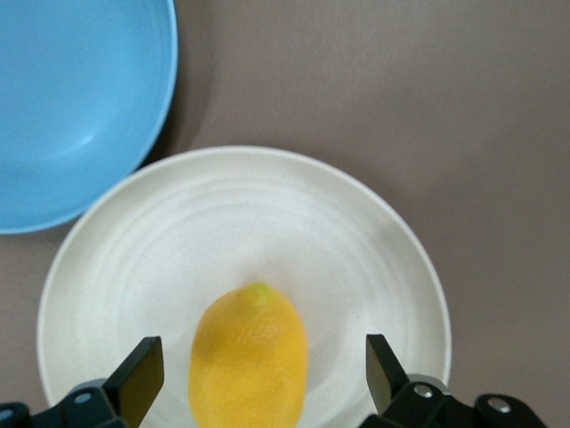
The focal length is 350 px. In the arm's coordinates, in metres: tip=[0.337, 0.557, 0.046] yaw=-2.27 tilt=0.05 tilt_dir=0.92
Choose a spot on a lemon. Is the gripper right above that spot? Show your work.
Lemon: pixel (248, 356)
Where the gripper would land: (264, 340)
Error right in the picture ≈ -0.007 m
Error up in the picture ≈ -0.006 m
Picture right, in the arm's axes = (cos(yaw), sin(yaw)) = (cos(-2.27), sin(-2.27)) = (-0.644, -0.765)
Picture up, in the arm's axes = (-sin(yaw), cos(yaw)) = (0.765, -0.644)
Move = error right × picture right + error up × picture up = -0.007 × (-0.644, -0.765) + (-0.006) × (0.765, -0.644) = (0.000, 0.009) m
Target = tip + move = (0.337, 0.557) + (0.000, 0.009) = (0.337, 0.566) m
Length of the move = √(0.000² + 0.009²) = 0.009 m
Lined up (within 0.02 m)? 0.009 < 0.02, so yes
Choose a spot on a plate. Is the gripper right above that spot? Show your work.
Plate: pixel (267, 214)
Where the gripper would land: (264, 340)
Error right in the picture ≈ -0.001 m
Error up in the picture ≈ 0.055 m
Picture right, in the arm's axes = (cos(yaw), sin(yaw)) = (cos(-2.27), sin(-2.27)) = (-0.644, -0.765)
Picture up, in the arm's axes = (-sin(yaw), cos(yaw)) = (0.765, -0.644)
Move = error right × picture right + error up × picture up = -0.001 × (-0.644, -0.765) + 0.055 × (0.765, -0.644) = (0.043, -0.035) m
Target = tip + move = (0.337, 0.557) + (0.043, -0.035) = (0.380, 0.522) m
Length of the move = √(0.043² + (-0.035)²) = 0.055 m
Lined up (within 0.02 m)? 0.055 ≥ 0.02, so no
